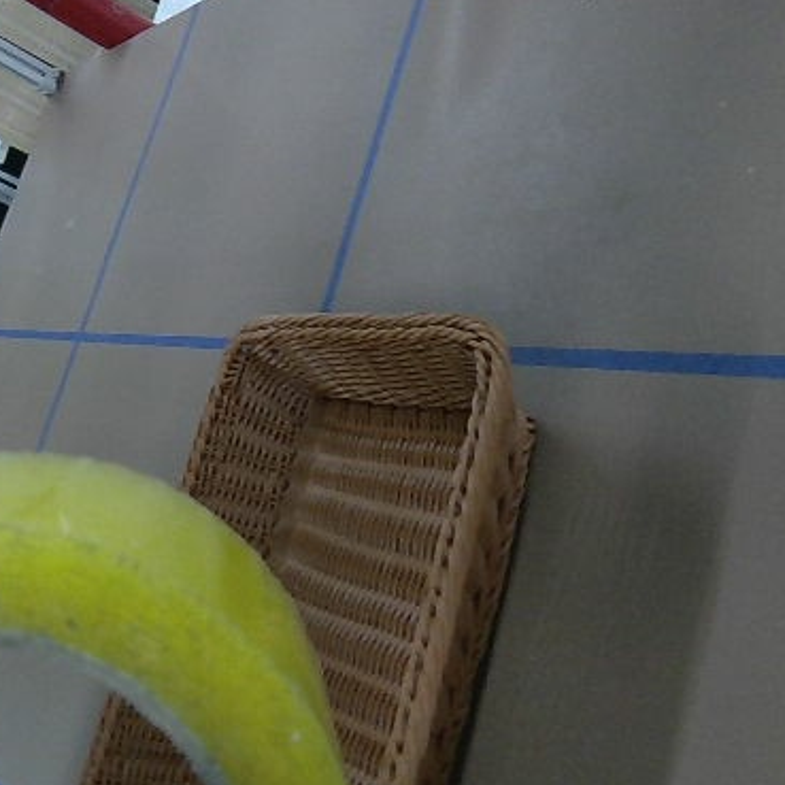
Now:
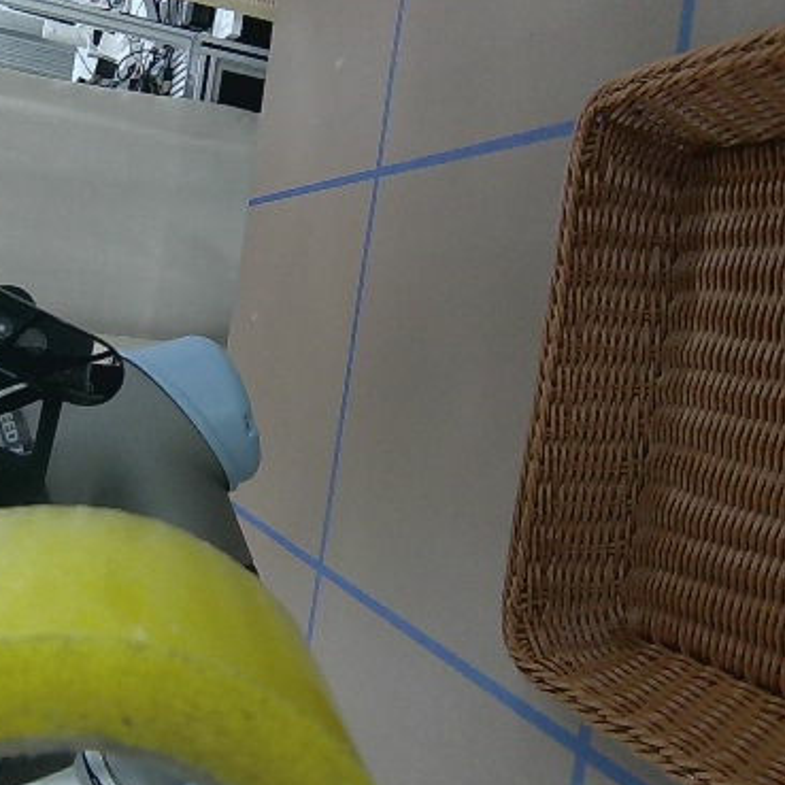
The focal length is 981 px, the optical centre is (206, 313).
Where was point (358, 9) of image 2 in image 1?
[97, 179]
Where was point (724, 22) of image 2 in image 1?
[360, 290]
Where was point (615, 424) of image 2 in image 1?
hidden
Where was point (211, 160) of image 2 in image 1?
out of view
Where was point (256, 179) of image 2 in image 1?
out of view
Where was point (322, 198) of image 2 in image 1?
[27, 346]
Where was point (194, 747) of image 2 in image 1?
moved
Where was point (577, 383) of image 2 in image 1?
hidden
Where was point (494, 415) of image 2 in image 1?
hidden
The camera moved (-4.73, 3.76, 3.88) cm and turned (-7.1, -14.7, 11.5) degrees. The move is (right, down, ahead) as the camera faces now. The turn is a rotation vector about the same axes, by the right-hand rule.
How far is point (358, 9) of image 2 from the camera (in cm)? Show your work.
Same point in image 1: (97, 179)
Lens distortion: small
Corrected for the turn = (97, 179) rotated by (7.1, 14.7, -11.5) degrees = (311, 52)
Parallax in x = 311 - 358 = -47 px
Pixels from centre = 311 - 206 = 105 px
Depth = (focal length * move right - pixels from centre * move ahead) / parallax = (981 * (-4.73) - 105 * 3.88) / (-47) = (-4640.13 - 407.4) / (-47) = -5047.53 / (-47) = 107.4 cm
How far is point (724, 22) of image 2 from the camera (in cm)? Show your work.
Same point in image 1: (360, 290)
Lens distortion: small
Corrected for the turn = (360, 290) rotated by (7.1, 14.7, -11.5) degrees = (616, 101)
Parallax in x = 616 - 724 = -108 px
Pixels from centre = 616 - 206 = 410 px
Depth = (focal length * move right - pixels from centre * move ahead) / parallax = (981 * (-4.73) - 410 * 3.88) / (-108) = (-4640.13 - 1590.8) / (-108) = -6230.93 / (-108) = 57.7 cm
